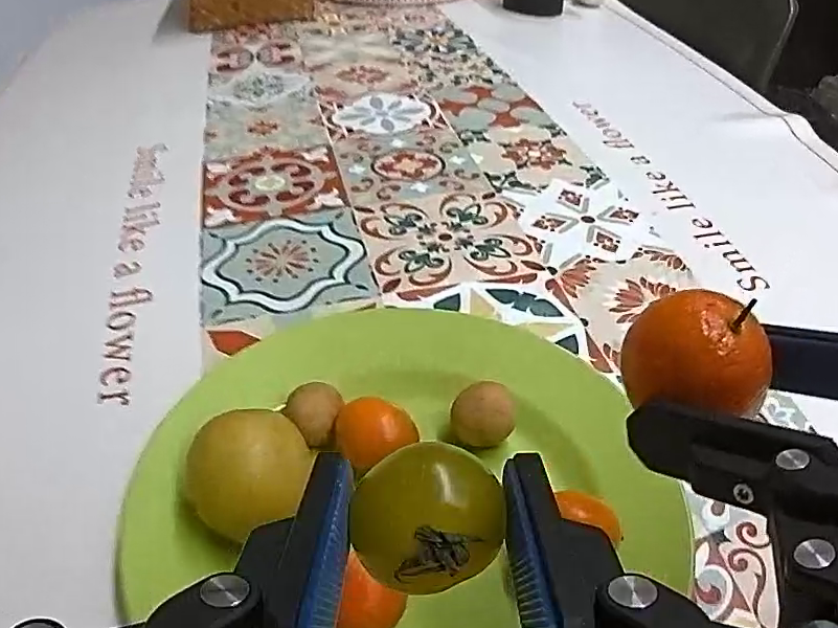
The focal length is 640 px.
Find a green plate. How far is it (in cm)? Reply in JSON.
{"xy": [166, 531], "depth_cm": 21.7}
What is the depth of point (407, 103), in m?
0.532
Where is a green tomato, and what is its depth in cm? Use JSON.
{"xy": [427, 519], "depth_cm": 10.7}
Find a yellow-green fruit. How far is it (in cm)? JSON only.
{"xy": [244, 472], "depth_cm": 20.7}
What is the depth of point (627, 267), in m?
0.373
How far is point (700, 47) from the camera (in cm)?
73.5
